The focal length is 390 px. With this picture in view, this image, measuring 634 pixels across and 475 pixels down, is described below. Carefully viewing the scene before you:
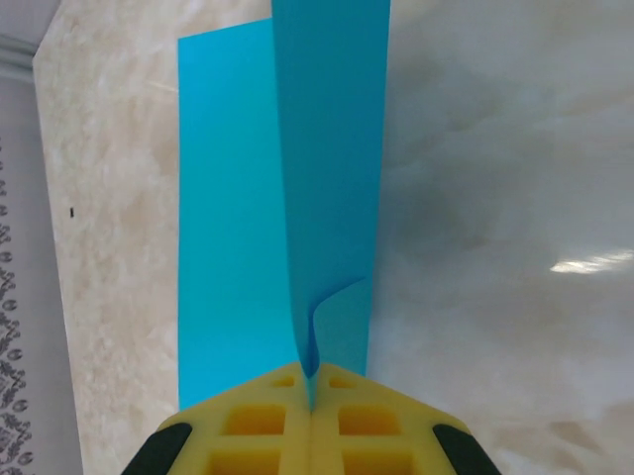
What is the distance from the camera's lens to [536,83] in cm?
12.9

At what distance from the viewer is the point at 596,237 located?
12.1cm

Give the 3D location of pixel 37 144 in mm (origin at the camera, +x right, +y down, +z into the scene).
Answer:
(-355, -125, 500)

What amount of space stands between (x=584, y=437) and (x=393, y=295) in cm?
7.9

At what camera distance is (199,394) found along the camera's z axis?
9.45 inches

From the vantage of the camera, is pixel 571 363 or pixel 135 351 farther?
pixel 135 351

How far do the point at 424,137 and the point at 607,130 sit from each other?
6.0 centimetres

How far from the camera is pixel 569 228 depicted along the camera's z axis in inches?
4.93

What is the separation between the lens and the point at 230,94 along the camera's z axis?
22.0 cm

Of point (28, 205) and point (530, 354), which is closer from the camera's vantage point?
point (530, 354)

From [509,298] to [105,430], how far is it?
1.347 feet

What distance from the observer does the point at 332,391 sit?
7.5 centimetres

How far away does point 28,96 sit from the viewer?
1.654ft

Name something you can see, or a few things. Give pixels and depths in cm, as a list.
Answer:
- table [496, 197]: 13.9 cm

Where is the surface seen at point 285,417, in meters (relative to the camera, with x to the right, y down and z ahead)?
(-0.004, 0.031, 0.068)

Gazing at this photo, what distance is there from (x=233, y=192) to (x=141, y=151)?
137mm

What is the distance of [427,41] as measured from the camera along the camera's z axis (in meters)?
0.154

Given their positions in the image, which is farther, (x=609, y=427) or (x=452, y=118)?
(x=452, y=118)
